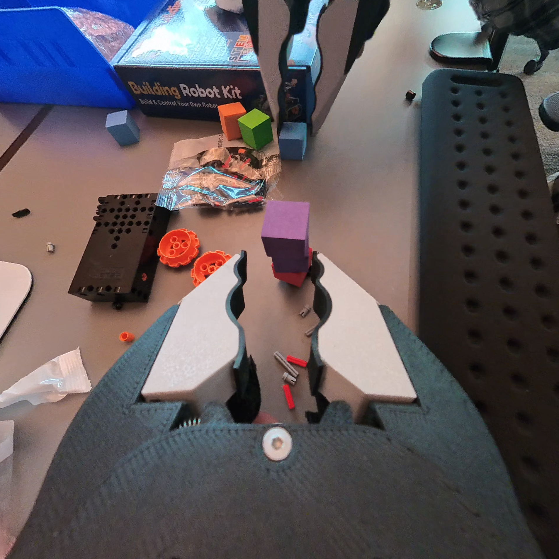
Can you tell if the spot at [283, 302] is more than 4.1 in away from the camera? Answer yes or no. yes
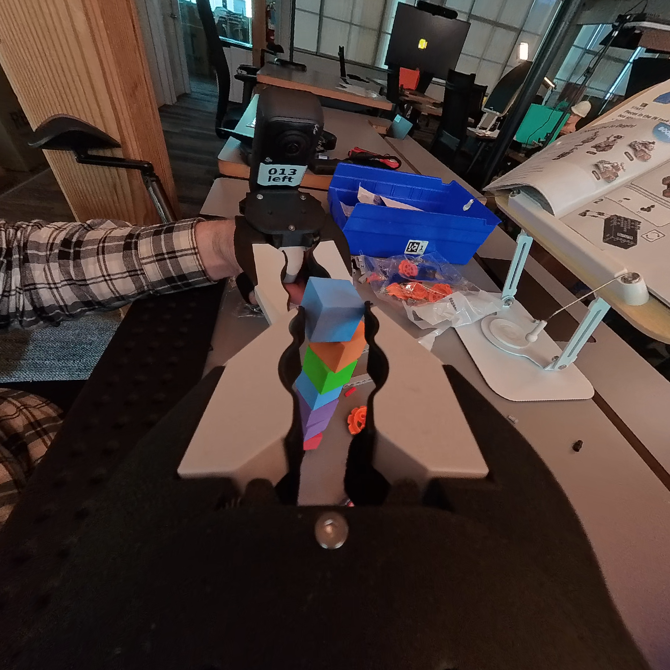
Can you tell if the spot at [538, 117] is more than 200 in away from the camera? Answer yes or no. no
